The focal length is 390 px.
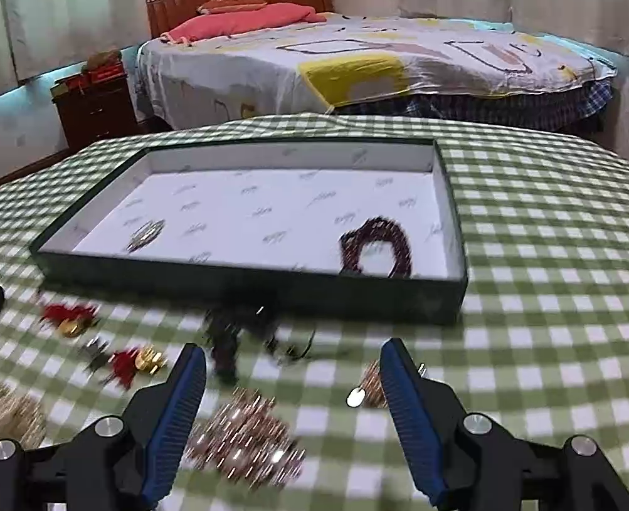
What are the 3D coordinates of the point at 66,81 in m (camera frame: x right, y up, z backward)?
(-1.400, 1.003, -1.694)

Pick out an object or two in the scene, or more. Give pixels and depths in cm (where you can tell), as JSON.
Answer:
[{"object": "rose-gold chain", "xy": [246, 444]}, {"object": "tray", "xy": [253, 281], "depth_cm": 22.1}]

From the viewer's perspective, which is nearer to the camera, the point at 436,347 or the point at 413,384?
the point at 413,384

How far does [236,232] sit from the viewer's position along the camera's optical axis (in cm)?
31.1

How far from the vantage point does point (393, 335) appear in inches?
8.44

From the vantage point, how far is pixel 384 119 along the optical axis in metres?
0.580

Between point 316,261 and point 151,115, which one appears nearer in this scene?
point 316,261

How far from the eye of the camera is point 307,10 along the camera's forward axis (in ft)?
6.749

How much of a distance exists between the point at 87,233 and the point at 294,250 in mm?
215

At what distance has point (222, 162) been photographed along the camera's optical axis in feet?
1.350

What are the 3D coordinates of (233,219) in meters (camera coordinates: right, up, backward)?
(-0.070, 0.032, -0.330)

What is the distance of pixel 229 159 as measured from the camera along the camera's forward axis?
1.338 feet

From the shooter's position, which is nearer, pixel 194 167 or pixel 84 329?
pixel 84 329

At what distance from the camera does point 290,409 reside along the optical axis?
0.181 metres

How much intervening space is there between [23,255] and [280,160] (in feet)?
0.971

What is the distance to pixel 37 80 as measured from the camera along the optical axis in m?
1.790

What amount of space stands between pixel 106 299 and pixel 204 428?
14.2 cm

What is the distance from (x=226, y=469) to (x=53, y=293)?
8.70 inches
